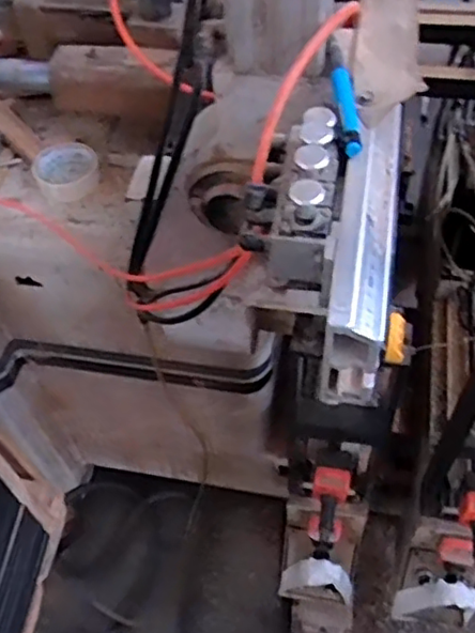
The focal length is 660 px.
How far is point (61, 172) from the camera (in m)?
0.913
